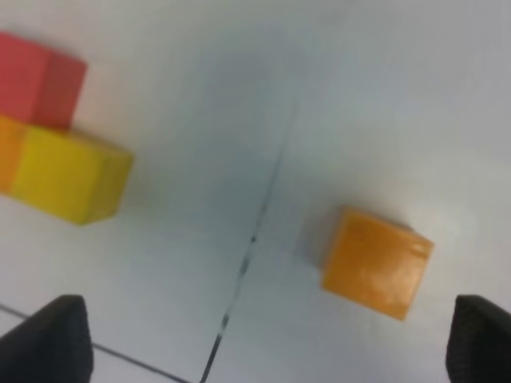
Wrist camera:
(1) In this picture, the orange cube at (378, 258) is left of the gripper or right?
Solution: right
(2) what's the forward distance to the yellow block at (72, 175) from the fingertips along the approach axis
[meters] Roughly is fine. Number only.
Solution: 0.13
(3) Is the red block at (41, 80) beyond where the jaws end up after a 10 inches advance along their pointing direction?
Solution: no
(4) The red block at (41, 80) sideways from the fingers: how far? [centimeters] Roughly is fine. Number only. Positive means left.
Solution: 11
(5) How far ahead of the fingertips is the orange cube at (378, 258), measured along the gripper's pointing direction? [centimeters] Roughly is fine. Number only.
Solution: 10
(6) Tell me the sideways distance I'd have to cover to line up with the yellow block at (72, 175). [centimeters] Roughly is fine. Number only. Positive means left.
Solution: 10
